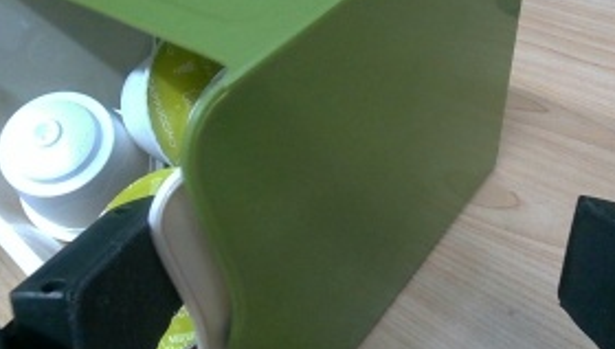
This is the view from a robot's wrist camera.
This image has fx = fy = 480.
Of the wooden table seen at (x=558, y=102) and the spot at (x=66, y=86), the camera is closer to the spot at (x=66, y=86).
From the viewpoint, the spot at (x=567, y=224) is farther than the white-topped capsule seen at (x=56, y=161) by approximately 3.4 centimetres.
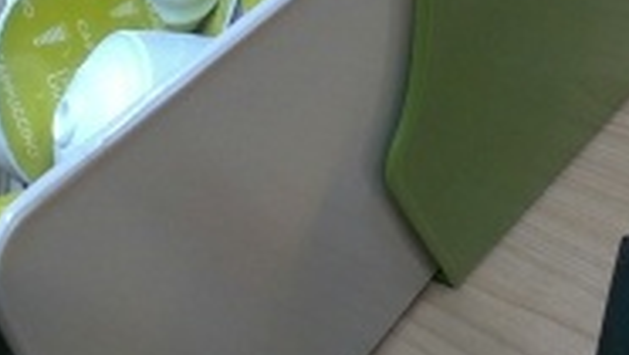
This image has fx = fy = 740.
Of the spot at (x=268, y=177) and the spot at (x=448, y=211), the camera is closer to the spot at (x=268, y=177).
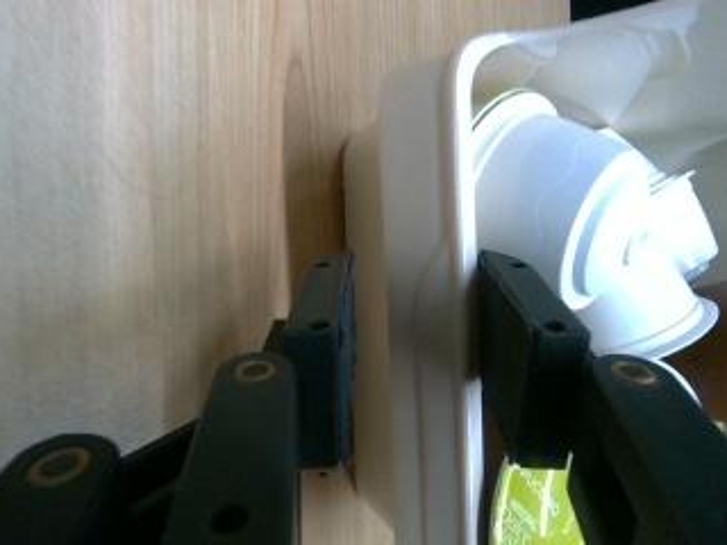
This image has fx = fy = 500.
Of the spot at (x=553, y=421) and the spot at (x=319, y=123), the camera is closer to the spot at (x=553, y=421).
